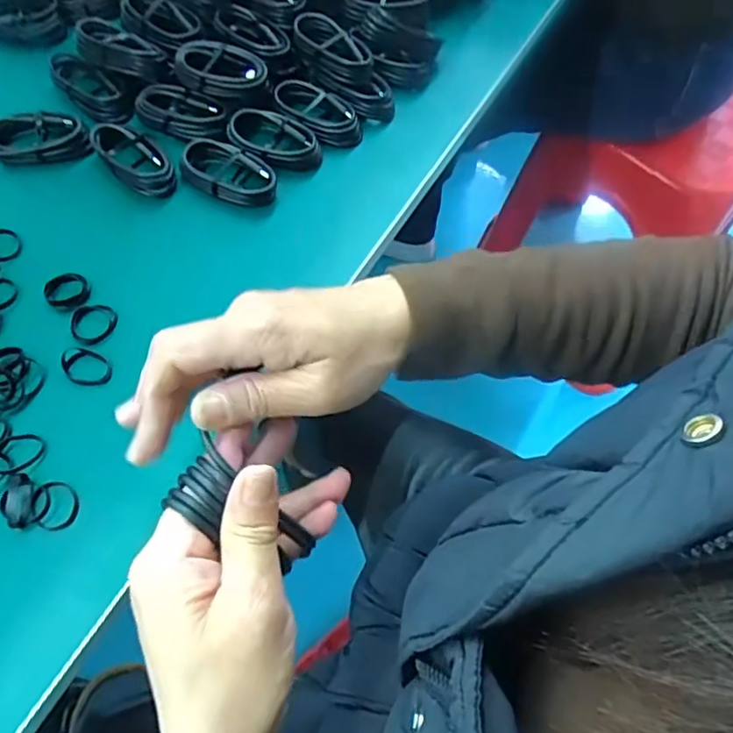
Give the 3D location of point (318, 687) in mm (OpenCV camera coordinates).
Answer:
(-33, 222, 417)

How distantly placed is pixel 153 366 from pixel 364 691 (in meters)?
0.248

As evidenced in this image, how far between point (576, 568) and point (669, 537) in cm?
2.5

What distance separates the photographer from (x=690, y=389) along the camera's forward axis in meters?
0.178

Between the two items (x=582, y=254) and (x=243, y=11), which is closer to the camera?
(x=582, y=254)

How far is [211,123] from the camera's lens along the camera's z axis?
457 mm

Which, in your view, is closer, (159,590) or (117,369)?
(159,590)

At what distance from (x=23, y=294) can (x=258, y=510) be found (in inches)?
10.69

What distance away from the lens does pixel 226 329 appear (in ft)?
0.821

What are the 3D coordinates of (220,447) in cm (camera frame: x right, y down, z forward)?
(-6.4, 3.6, 26.5)

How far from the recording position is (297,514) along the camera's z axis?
0.907 ft

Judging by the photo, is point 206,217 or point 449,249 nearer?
point 206,217

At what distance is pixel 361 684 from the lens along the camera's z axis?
37.5 cm

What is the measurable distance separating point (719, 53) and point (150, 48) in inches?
27.05

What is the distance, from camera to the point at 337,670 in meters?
0.413

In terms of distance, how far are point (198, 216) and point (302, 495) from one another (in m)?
0.275

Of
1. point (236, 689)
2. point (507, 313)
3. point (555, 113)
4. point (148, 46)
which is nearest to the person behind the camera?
point (236, 689)

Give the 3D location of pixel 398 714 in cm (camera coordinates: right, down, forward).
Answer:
(1.2, 13.1, 22.7)

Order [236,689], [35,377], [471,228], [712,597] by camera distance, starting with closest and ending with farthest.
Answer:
[712,597] < [236,689] < [35,377] < [471,228]

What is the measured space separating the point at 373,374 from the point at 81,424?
0.201m

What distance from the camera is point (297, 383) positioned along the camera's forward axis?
0.261 m

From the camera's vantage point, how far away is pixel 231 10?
1.578 ft

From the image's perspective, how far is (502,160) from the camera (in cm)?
101.4
